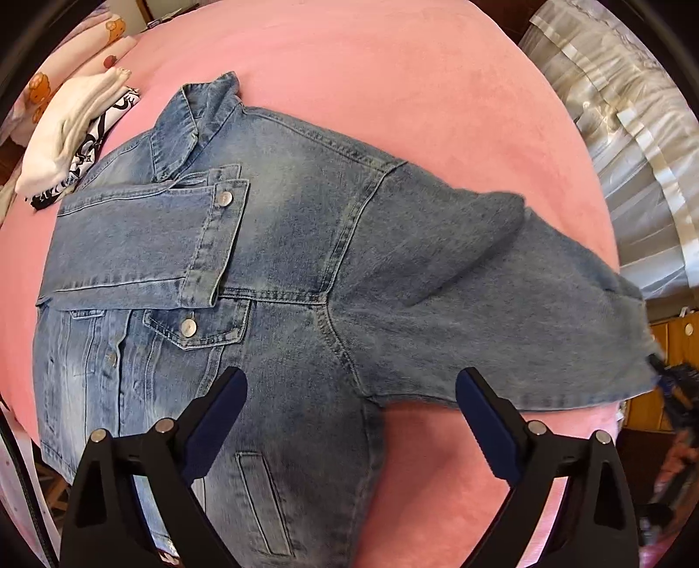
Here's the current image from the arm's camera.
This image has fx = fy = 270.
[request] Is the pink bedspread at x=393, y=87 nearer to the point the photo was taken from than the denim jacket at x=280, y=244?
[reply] no
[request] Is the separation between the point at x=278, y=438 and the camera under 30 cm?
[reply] yes
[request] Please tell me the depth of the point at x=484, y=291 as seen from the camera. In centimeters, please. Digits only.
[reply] 21.7
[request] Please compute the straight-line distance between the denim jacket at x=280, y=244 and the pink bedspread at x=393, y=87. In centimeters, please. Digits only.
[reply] 27.4
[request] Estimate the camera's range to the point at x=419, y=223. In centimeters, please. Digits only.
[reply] 22.3
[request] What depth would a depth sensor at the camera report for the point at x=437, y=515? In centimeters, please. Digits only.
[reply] 17.6
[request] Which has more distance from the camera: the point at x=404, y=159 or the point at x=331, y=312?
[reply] point at x=404, y=159
